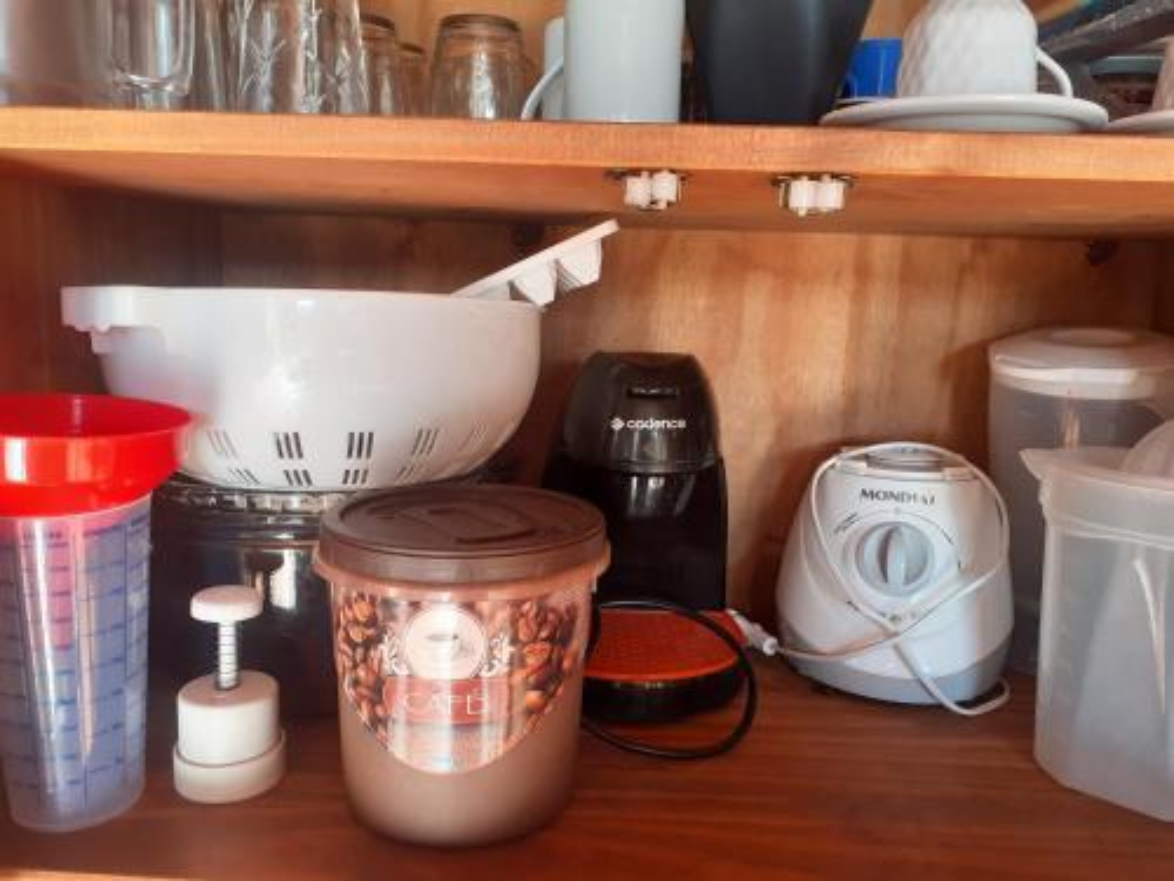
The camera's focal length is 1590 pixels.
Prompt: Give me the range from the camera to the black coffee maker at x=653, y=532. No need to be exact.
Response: 100 centimetres

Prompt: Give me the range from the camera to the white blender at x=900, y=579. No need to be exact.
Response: 97 centimetres

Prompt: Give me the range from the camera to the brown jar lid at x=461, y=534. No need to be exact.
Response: 79 centimetres

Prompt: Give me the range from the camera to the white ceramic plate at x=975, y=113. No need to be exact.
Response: 79 centimetres

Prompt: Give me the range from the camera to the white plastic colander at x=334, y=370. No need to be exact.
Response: 83 centimetres

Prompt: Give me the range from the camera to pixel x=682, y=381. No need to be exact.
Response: 99 centimetres

